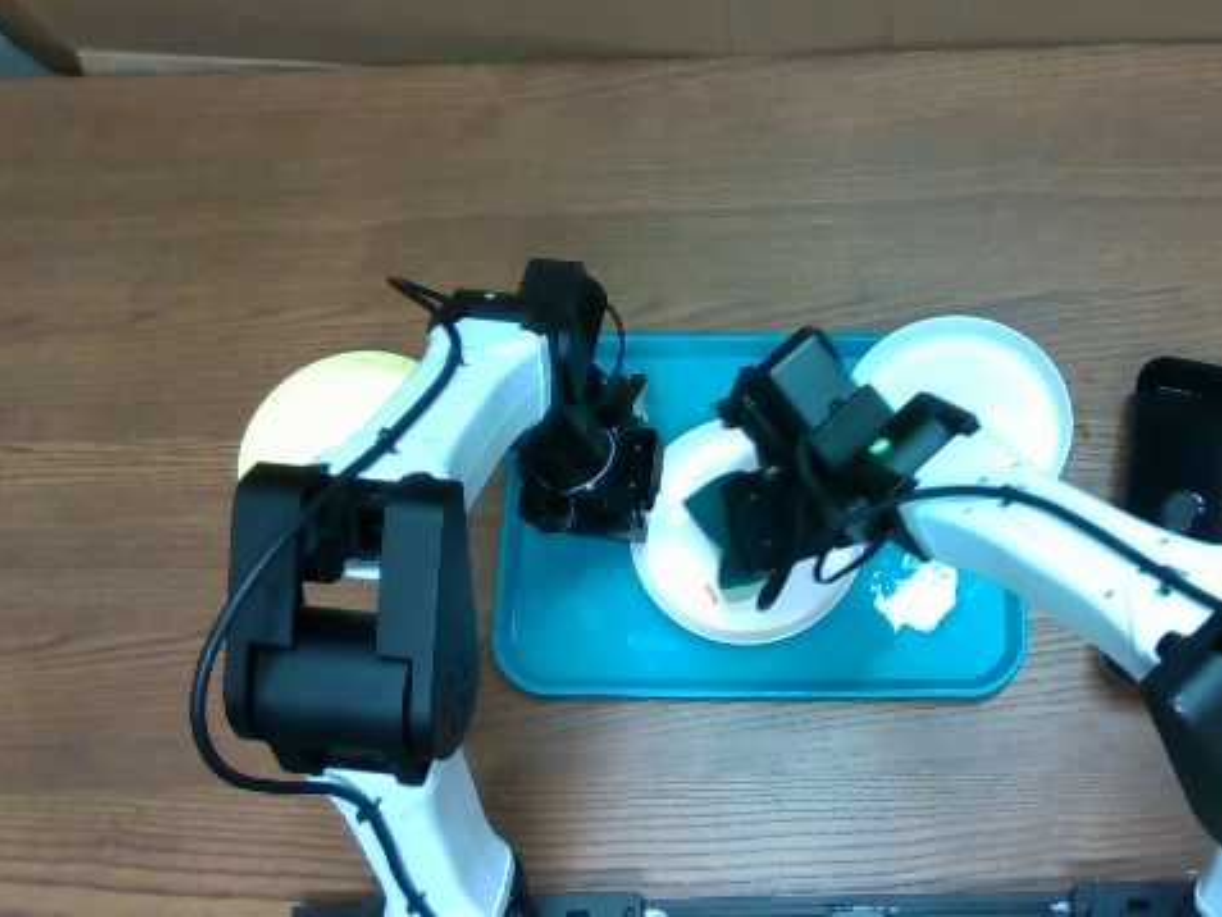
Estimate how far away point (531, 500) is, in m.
0.833
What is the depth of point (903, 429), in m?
0.632
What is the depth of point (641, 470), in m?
0.819
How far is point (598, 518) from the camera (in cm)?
83.3
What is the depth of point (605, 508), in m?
0.810
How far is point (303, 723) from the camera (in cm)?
49.5
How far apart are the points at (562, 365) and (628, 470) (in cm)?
14.8
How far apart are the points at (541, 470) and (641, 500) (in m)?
0.071
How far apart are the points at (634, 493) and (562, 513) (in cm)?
5.4
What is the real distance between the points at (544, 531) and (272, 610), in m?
0.353
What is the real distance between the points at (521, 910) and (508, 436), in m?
0.291
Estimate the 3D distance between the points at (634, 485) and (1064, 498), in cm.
35.3
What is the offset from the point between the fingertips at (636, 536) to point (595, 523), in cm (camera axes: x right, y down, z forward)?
-2.0, -1.5, -8.0
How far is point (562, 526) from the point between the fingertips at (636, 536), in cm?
9.2
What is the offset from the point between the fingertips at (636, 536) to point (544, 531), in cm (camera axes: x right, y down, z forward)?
-5.8, -0.9, -7.2
